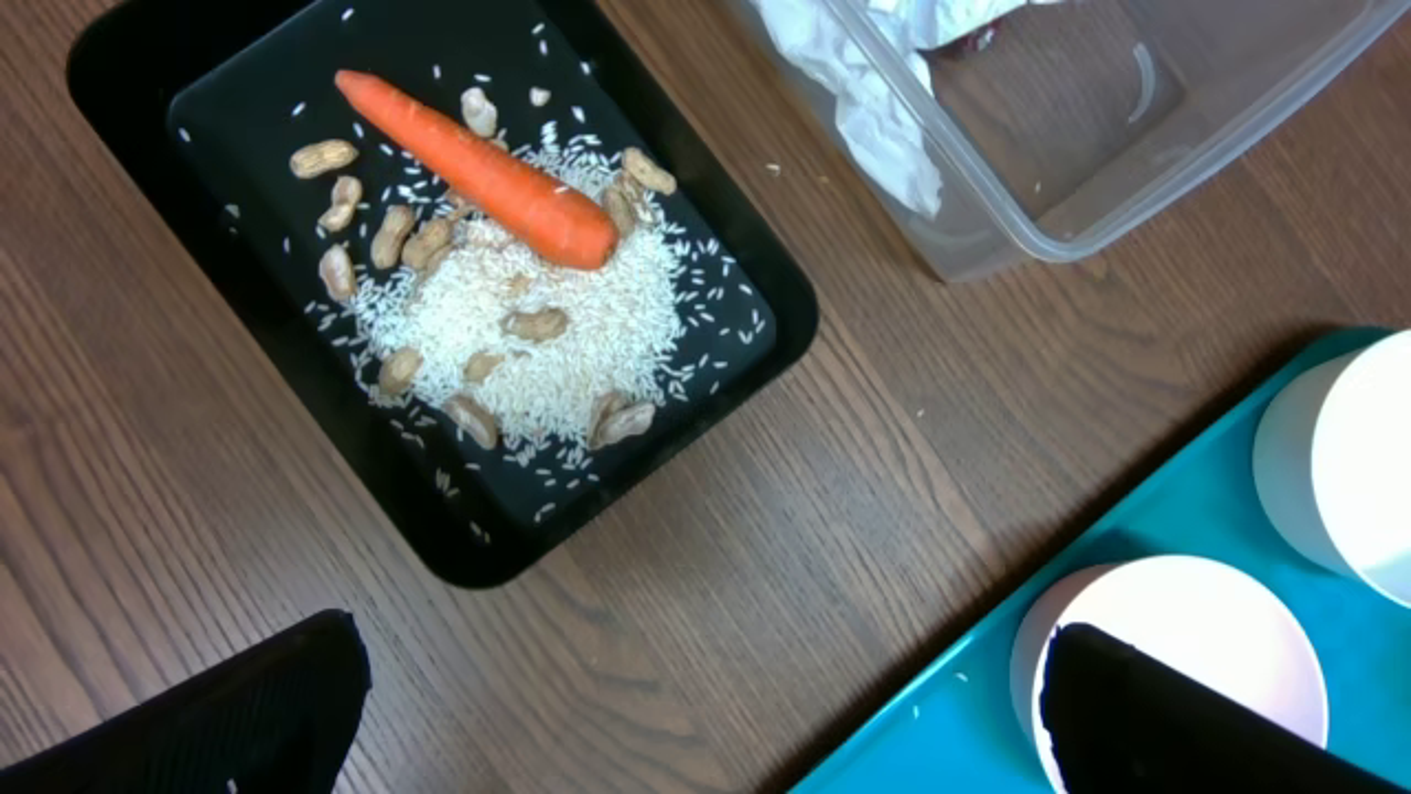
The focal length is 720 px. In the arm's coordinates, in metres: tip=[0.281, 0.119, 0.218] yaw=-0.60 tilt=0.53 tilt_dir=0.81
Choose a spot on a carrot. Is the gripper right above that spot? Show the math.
Carrot: at (552, 217)
Where the gripper would land: (659, 507)
Offset right in the image ≈ -0.045 m
Offset up in the image ≈ 0.118 m
Image right, in the arm's axes = (cos(yaw), sin(yaw)) = (cos(-0.60), sin(-0.60)) = (0.825, -0.565)
Image up, in the arm's axes = (-sin(yaw), cos(yaw)) = (0.565, 0.825)
Move = offset right × image right + offset up × image up = -0.045 × (0.825, -0.565) + 0.118 × (0.565, 0.825) = (0.030, 0.123) m
Target = tip + move = (0.281, 0.119) + (0.030, 0.123) = (0.311, 0.242) m
Length of the move = √(0.030² + 0.123²) = 0.127 m
Lined up (within 0.02 m)? 0.127 ≥ 0.02, so no
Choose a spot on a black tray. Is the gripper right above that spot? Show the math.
Black tray: at (155, 47)
Where the gripper would land: (659, 507)
Offset right in the image ≈ -0.211 m
Offset up in the image ≈ 0.191 m
Image right, in the arm's axes = (cos(yaw), sin(yaw)) = (cos(-0.60), sin(-0.60)) = (0.825, -0.565)
Image up, in the arm's axes = (-sin(yaw), cos(yaw)) = (0.565, 0.825)
Move = offset right × image right + offset up × image up = -0.211 × (0.825, -0.565) + 0.191 × (0.565, 0.825) = (-0.066, 0.277) m
Target = tip + move = (0.281, 0.119) + (-0.066, 0.277) = (0.215, 0.396) m
Length of the move = √((-0.066)² + 0.277²) = 0.285 m
Lined up (within 0.02 m)? 0.285 ≥ 0.02, so no
